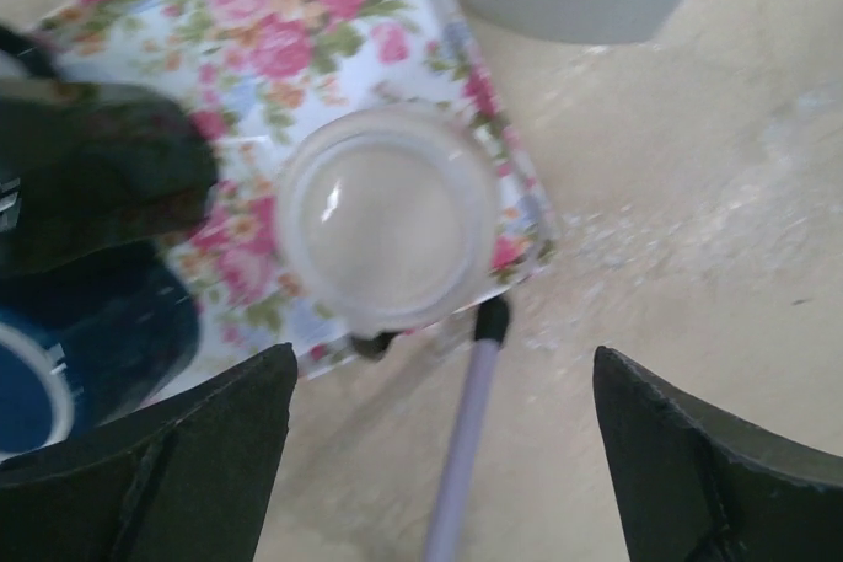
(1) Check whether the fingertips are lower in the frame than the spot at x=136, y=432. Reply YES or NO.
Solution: NO
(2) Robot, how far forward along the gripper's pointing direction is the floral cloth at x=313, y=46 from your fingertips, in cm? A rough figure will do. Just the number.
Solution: 17
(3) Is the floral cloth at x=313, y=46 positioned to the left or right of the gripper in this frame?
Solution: left
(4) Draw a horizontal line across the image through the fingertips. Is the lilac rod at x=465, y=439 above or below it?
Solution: below
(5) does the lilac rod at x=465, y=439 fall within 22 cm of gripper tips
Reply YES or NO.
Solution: YES
